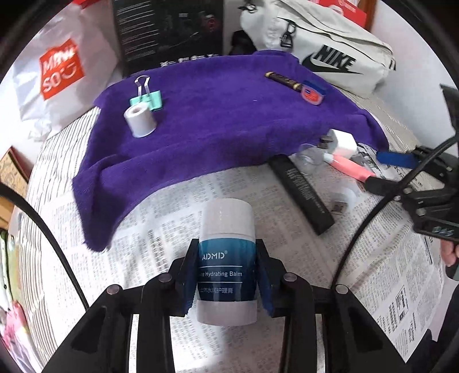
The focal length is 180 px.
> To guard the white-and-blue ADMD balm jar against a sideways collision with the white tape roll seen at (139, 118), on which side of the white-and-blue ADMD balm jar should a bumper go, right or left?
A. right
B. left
B.
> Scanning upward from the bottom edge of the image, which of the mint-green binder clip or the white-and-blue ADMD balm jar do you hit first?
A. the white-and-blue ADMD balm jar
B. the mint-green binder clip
A.
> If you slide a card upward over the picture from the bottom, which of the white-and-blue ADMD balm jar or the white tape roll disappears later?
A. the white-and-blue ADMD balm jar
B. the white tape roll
B.
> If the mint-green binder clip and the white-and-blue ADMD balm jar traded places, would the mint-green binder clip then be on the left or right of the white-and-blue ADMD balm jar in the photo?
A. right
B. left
A.
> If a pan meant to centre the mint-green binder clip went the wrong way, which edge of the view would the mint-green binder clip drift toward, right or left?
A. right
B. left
B.
